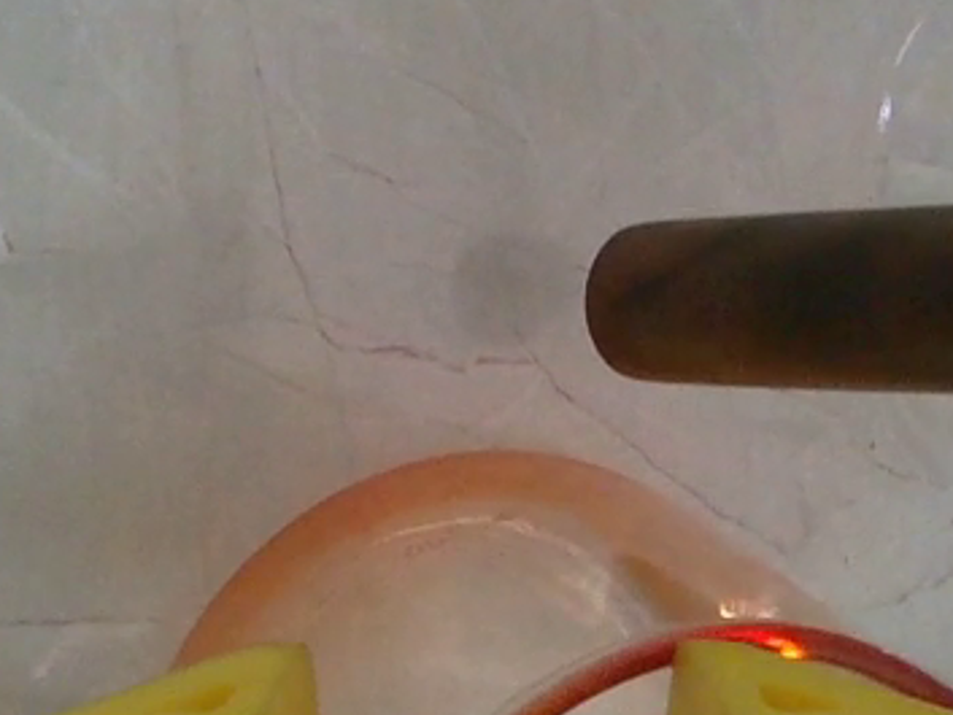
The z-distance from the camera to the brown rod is 0.111 meters.
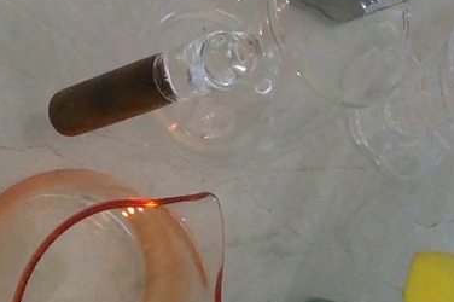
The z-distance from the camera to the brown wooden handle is 0.184 meters.
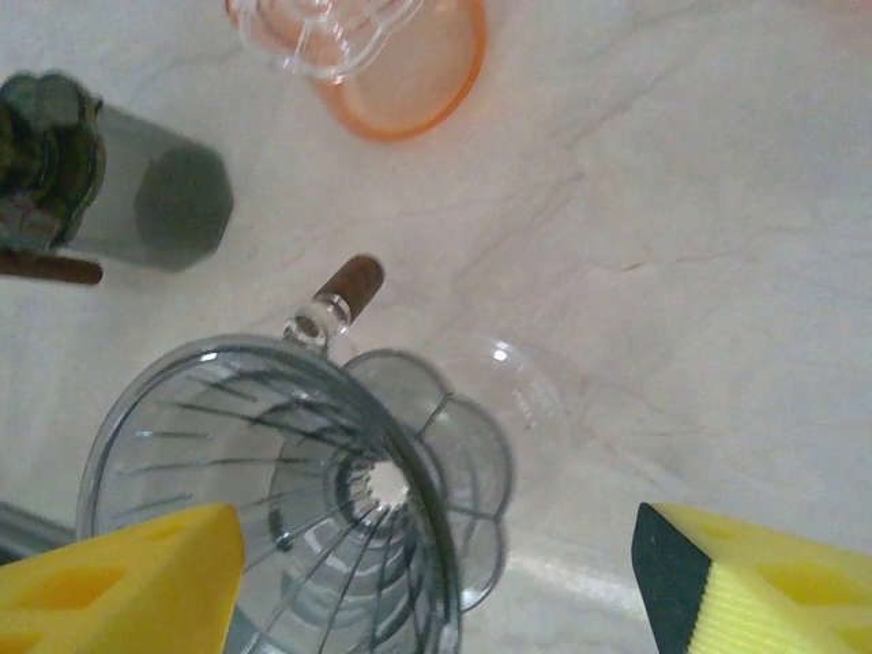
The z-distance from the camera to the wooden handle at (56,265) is 0.344 meters.
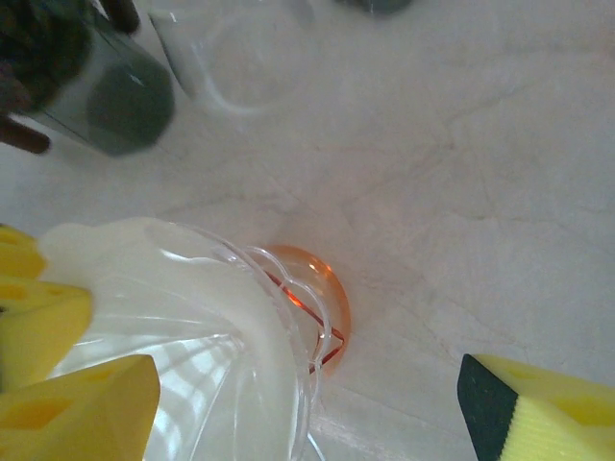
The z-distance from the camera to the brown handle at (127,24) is 0.253 meters.
